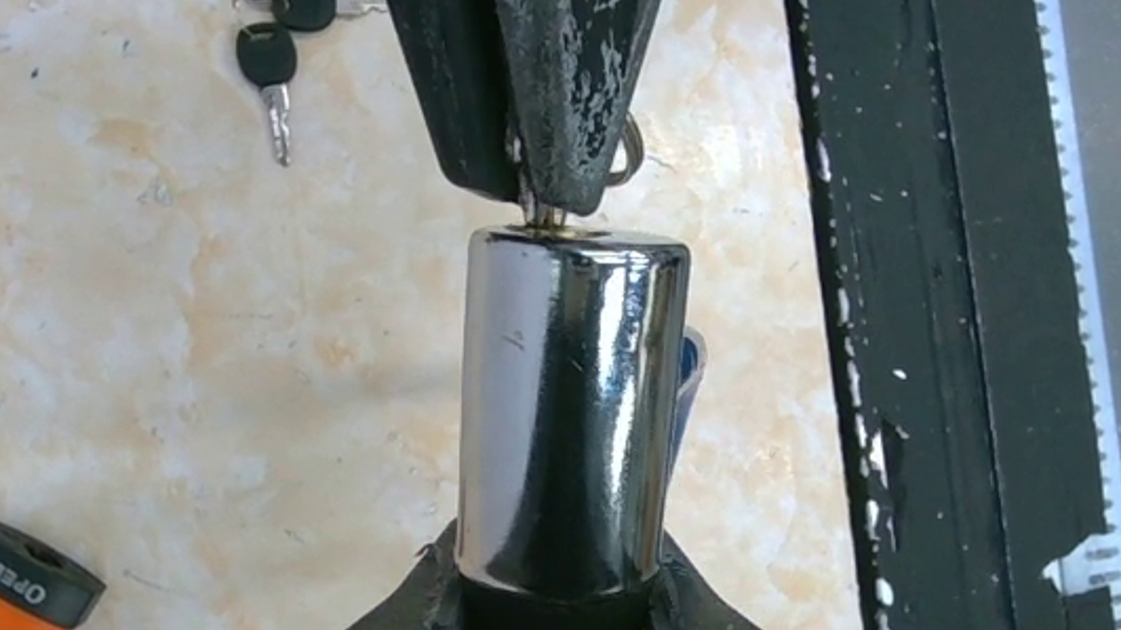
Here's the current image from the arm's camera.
1. Would a 40 mm slot accommodate the chrome cylinder @ column 578, row 291 widthwise?
yes
2. which is nearer, the chrome cylinder @ column 578, row 291 or the small orange padlock @ column 20, row 593
the chrome cylinder
3. Give me a length estimate for the chrome cylinder @ column 578, row 291.
~40 mm
4. From the camera, how far is the key @ column 262, row 45?
~348 mm
